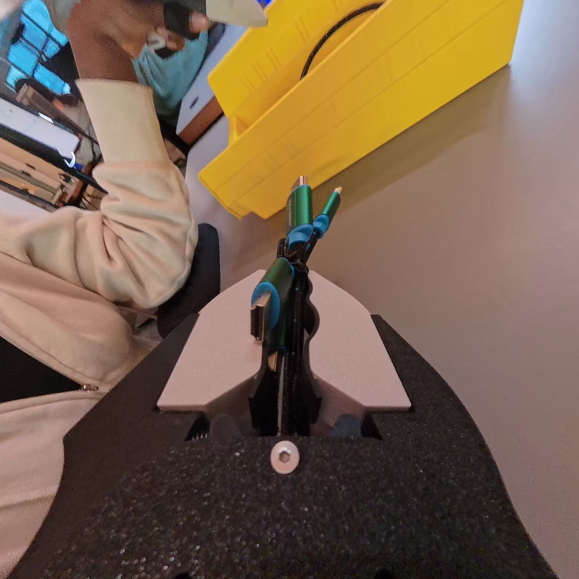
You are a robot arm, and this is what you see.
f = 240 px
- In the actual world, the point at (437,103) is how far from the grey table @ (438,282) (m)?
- 0.170m
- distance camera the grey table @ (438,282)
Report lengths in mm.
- 177mm
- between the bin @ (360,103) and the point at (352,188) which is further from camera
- The point at (352,188)
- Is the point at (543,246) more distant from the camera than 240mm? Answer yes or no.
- No
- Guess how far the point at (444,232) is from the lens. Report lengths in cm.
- 18.5cm
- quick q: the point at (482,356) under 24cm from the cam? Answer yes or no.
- Yes
